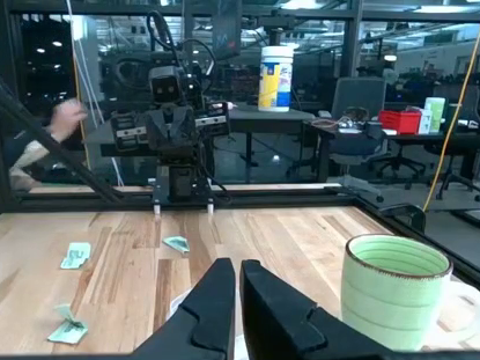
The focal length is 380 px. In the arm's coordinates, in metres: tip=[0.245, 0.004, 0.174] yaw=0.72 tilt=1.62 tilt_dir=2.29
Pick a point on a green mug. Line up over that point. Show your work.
Green mug: pixel (398, 288)
Spot straight below the gripper: below the image
Error right in the image ≈ 0.146 m
Error up in the image ≈ 0.171 m
Image right, in the arm's axes = (cos(yaw), sin(yaw)) = (cos(0.72), sin(0.72)) = (0.752, 0.659)
Image up, in the arm's axes = (-sin(yaw), cos(yaw)) = (-0.659, 0.752)
Move = error right × image right + error up × image up = 0.146 × (0.752, 0.659) + 0.171 × (-0.659, 0.752) = (-0.003, 0.225) m
Target = tip + move = (0.245, 0.004) + (-0.003, 0.225) = (0.242, 0.229) m
Distance to move = √((-0.003)² + 0.225²) = 0.225 m
Lined up to begin with (within 0.02 m)? 0.225 ≥ 0.02, so no
